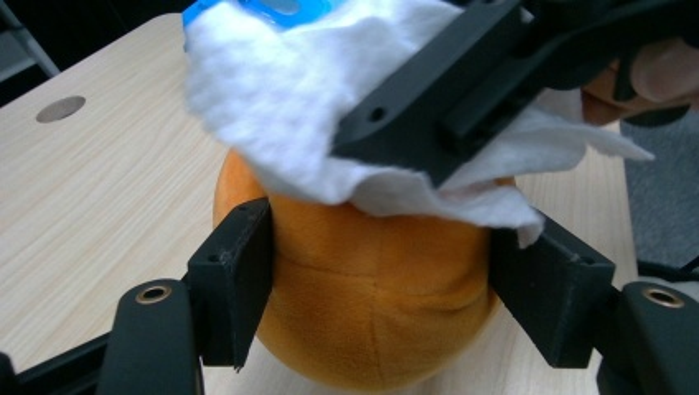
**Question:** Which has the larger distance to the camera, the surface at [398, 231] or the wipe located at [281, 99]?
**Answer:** surface at [398, 231]

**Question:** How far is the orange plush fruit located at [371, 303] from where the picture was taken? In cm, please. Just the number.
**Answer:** 8.2

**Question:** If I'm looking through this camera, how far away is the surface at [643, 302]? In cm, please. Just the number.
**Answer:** 6.1

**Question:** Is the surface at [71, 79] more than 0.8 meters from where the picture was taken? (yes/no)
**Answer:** No.

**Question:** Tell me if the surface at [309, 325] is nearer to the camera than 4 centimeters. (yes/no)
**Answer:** No.

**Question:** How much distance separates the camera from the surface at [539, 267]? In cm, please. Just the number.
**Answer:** 7.4

